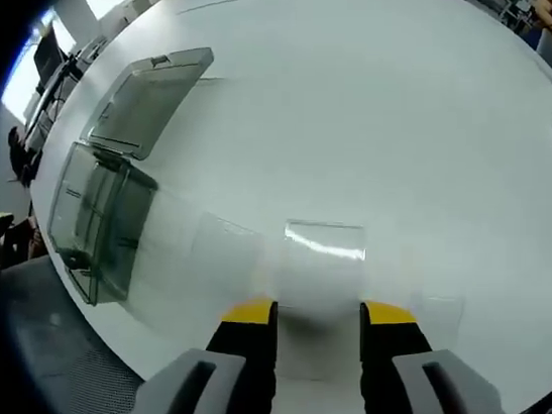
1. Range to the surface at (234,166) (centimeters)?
approximately 15.5 centimeters
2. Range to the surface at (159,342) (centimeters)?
approximately 13.1 centimeters
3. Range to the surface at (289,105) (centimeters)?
approximately 16.1 centimeters
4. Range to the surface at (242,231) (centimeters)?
approximately 14.1 centimeters
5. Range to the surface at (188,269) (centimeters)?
approximately 14.2 centimeters
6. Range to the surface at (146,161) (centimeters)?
approximately 17.6 centimeters
